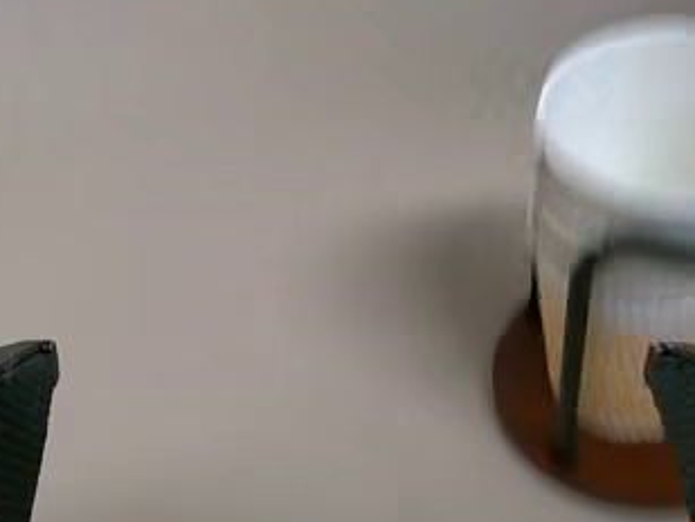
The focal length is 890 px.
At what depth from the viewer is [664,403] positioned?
107mm

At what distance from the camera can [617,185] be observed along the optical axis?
0.243 m

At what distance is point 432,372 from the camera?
36.1 cm

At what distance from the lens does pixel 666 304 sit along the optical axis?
0.264 m
